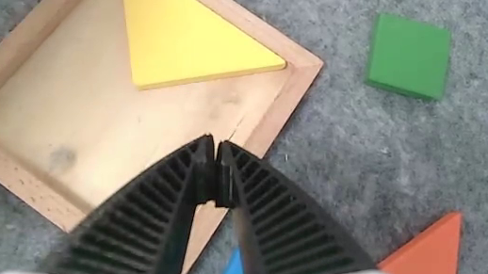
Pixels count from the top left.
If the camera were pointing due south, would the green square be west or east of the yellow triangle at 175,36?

west

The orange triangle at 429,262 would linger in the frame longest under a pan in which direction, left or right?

right

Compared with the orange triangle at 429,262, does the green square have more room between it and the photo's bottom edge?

yes

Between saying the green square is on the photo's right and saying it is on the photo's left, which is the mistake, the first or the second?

the second

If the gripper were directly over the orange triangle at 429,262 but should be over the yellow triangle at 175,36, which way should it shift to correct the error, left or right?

left

